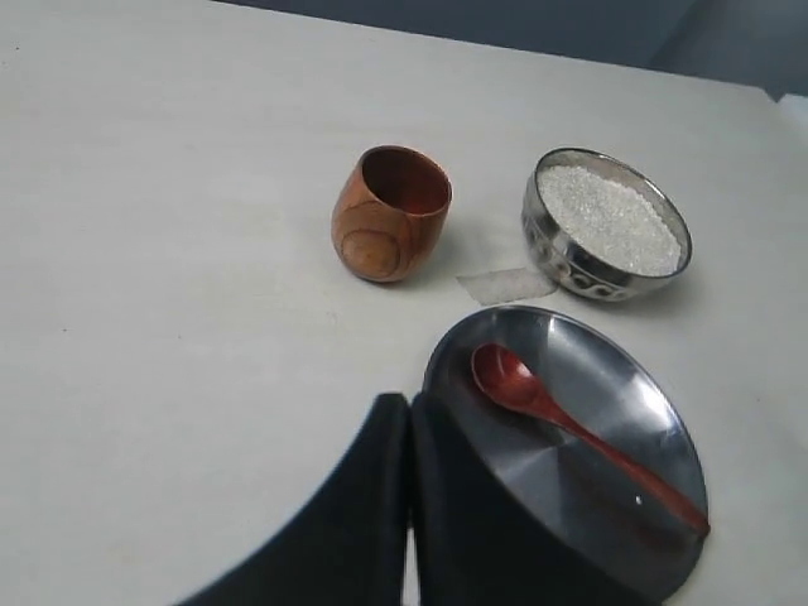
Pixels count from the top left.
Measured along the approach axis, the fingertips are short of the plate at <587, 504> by 21 centimeters.
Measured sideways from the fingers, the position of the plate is 11 centimeters right.
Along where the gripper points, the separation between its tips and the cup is 34 centimeters.
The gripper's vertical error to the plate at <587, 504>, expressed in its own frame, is 20 centimeters down.
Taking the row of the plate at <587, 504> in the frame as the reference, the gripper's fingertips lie above it.
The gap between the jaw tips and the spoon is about 31 centimeters.
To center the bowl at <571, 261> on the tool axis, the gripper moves 12 centimeters right and 8 centimeters down.
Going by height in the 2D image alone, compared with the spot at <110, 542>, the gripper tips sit higher.
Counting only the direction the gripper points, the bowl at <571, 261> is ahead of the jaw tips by 33 centimeters.
